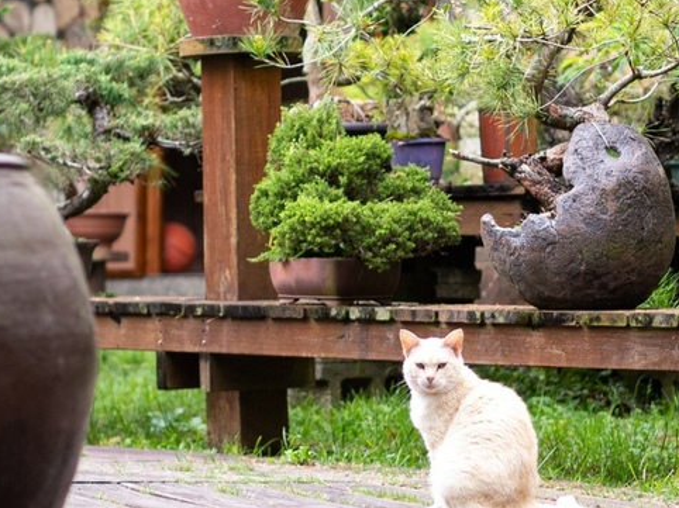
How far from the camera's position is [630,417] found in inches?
244

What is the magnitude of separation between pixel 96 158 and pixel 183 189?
3.89m

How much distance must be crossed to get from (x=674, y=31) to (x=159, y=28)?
2.55m

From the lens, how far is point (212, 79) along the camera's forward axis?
585cm

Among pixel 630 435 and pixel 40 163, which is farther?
pixel 40 163

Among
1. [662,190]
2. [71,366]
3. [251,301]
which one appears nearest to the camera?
[71,366]

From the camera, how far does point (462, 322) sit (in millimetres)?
4955

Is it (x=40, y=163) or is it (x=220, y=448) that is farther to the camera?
(x=40, y=163)

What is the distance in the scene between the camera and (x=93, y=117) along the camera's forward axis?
674 centimetres

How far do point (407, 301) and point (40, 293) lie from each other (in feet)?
16.0

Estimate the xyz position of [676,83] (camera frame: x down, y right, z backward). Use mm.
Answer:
(-617, 1225, -5937)

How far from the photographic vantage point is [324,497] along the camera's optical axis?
166 inches

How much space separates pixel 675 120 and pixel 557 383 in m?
1.22

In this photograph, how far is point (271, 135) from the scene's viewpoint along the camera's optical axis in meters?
5.70

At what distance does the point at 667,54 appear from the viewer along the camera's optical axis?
16.6ft

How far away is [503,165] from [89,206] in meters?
2.47

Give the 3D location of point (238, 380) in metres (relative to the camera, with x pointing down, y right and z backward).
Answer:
(0.43, -0.35, -5.77)

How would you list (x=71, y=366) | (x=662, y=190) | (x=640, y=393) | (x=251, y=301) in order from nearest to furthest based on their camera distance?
(x=71, y=366), (x=662, y=190), (x=251, y=301), (x=640, y=393)

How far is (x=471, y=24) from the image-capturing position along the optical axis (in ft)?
17.3

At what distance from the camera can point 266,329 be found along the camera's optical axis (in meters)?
5.51

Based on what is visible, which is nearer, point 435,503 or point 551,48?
point 435,503

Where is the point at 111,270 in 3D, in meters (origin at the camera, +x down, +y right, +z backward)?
(0.10, -1.35, -9.98)

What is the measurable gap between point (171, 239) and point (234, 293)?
470 centimetres
